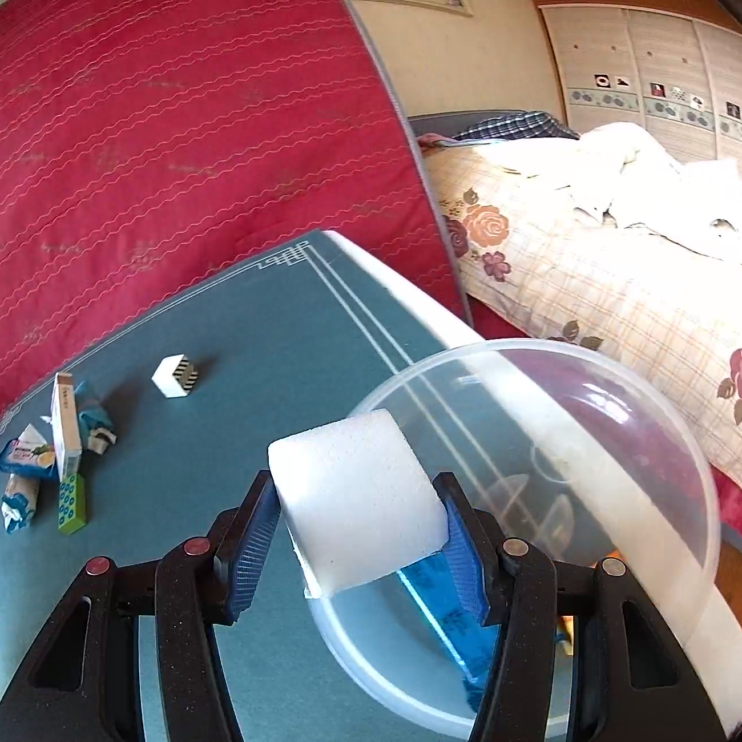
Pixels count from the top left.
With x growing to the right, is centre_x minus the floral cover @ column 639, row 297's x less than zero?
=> yes
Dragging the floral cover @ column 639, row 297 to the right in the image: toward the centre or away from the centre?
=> away from the centre
